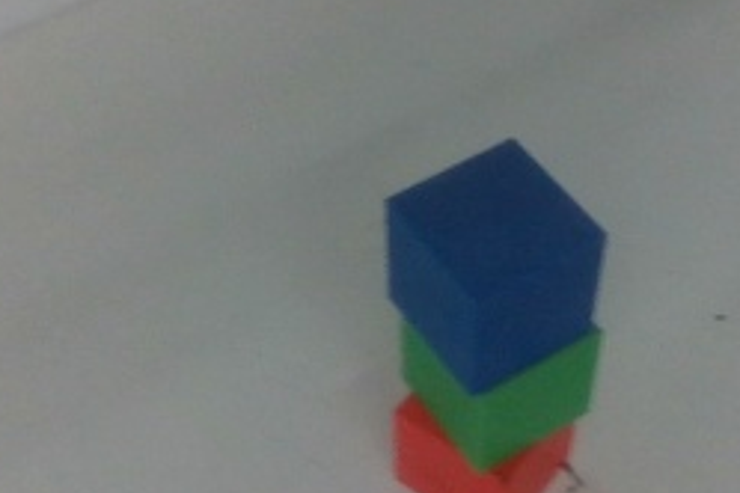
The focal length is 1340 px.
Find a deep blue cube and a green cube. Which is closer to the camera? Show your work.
Deep blue cube: at (494, 236), depth ≈ 41.4 cm
Green cube: at (494, 423), depth ≈ 45.8 cm
Compare the depths: 41.4 < 45.8
Closer to the camera: deep blue cube
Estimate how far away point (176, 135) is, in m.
0.67
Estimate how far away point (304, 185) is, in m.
0.64
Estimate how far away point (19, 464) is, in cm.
54.3
